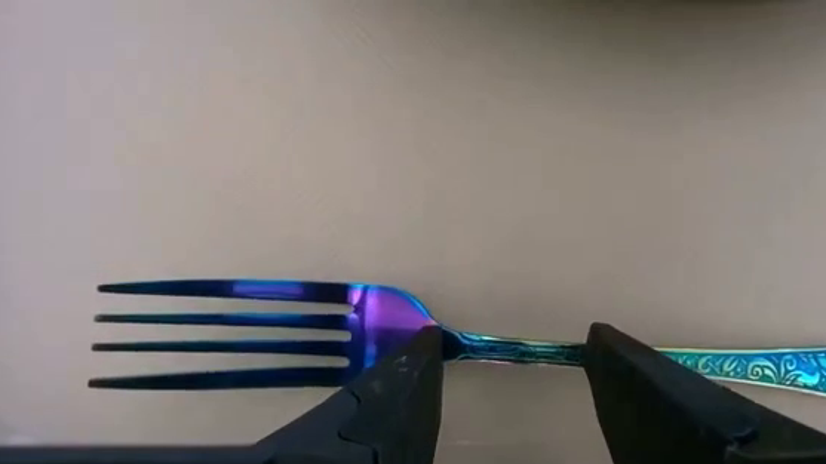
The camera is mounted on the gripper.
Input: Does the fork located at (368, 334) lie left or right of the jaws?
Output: left
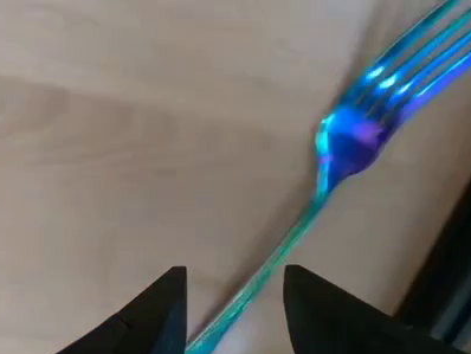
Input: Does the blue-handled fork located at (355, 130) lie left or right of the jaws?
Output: right
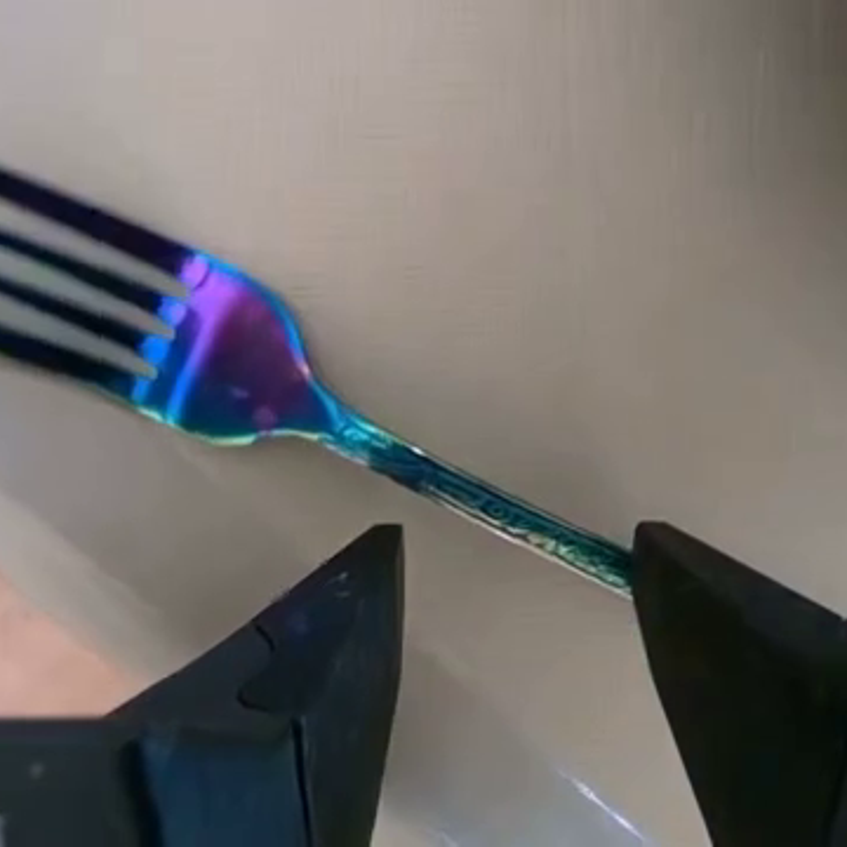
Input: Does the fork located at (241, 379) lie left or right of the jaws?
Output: left
